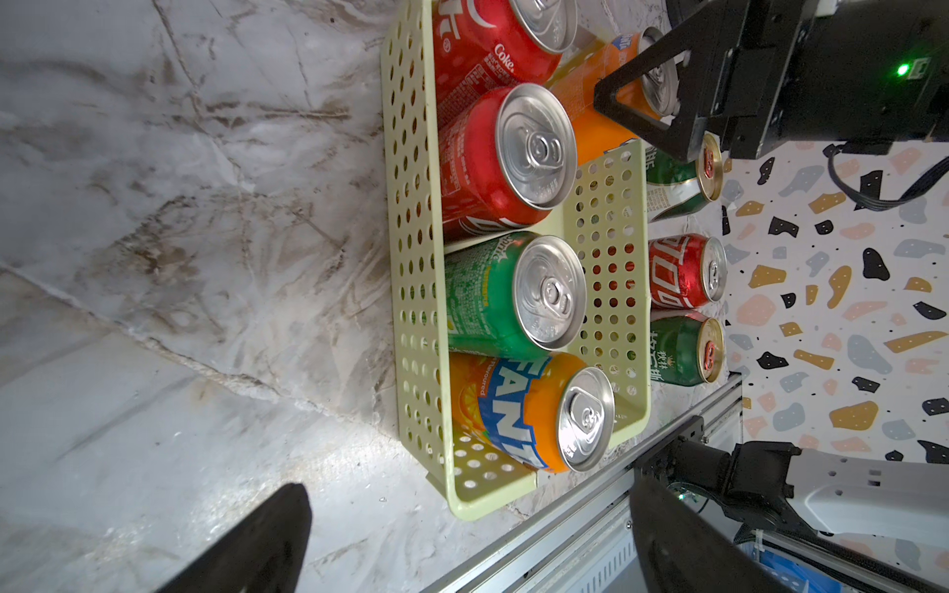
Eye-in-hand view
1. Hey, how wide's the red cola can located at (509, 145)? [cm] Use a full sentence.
From the image, the width of the red cola can located at (509, 145) is estimated at 7.1 cm.
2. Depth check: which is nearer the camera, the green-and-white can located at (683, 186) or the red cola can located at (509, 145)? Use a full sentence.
Of the green-and-white can located at (683, 186) and the red cola can located at (509, 145), the one in front from the camera's view is the red cola can.
